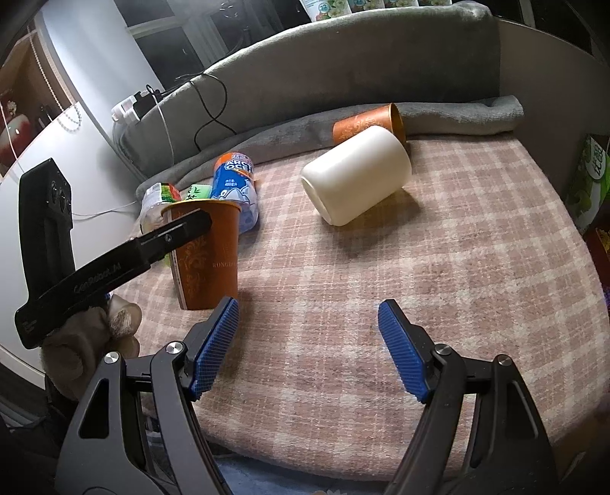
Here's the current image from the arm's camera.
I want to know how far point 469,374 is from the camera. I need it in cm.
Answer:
about 5.8 cm
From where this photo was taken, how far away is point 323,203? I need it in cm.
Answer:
about 20.3 cm
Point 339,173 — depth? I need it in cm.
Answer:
about 19.5 cm
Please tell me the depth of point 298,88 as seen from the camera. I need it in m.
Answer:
about 0.312 m
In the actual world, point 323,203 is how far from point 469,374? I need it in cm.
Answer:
about 17.1 cm
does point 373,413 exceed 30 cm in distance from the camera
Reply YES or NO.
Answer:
NO
